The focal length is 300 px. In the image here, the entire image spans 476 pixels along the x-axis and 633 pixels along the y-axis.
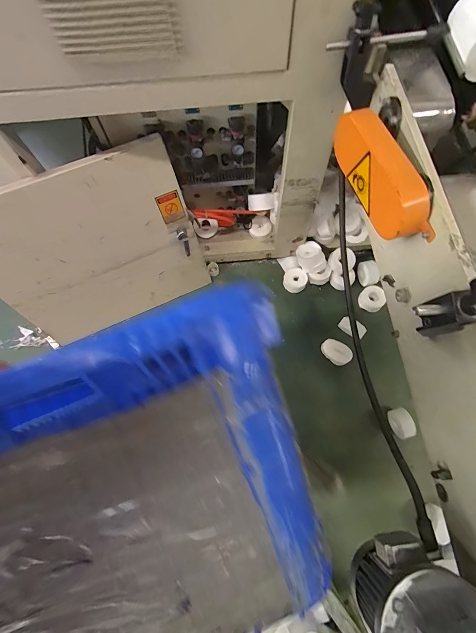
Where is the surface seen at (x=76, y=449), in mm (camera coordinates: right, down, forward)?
(-160, 134, 300)

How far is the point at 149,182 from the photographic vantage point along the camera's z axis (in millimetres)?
880

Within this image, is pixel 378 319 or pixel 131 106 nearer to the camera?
pixel 131 106

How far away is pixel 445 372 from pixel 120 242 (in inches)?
36.54

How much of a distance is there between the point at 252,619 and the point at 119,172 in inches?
37.32

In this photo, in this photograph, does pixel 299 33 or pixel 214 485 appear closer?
pixel 214 485

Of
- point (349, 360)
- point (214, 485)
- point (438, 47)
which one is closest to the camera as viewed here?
point (214, 485)

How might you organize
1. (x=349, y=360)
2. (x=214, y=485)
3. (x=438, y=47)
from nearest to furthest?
1. (x=214, y=485)
2. (x=438, y=47)
3. (x=349, y=360)

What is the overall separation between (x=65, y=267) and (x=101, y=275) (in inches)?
4.10

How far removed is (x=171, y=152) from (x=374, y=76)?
61.5cm

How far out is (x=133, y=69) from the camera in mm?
574

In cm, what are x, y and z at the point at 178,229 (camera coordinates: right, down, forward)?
(-19.7, -29.5, 101.5)

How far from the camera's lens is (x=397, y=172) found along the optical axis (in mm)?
468

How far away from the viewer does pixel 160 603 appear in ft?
0.99

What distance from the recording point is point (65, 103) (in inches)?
24.79

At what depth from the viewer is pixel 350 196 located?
113.0cm

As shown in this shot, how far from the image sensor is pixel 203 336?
0.962 feet

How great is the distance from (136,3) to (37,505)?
73.2 centimetres

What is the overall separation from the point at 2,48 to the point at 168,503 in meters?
0.88

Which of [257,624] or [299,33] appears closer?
[257,624]

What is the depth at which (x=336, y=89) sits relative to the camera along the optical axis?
65.3 centimetres

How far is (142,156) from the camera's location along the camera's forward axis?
82.7 cm

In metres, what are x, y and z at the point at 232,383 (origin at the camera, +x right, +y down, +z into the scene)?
(-0.004, 0.071, 0.308)
